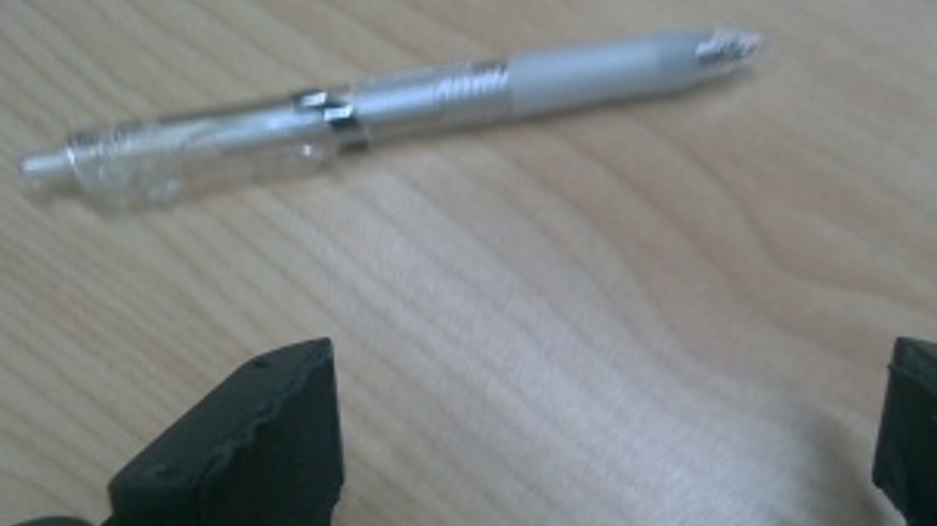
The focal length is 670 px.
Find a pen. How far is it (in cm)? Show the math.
Position in the image: (137, 162)
Opposite edges: (27, 183), (752, 54)
Apparent size = sqrt((752 - 27)^2 + (183 - 54)^2) = 736 px
Actual size: about 14.8 cm
Distance = focal length * actual size / apparent size = 670 * 14.8 / 736 = 13.5 cm
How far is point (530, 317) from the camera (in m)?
0.121
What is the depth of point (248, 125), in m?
0.129
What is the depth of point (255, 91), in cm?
14.6
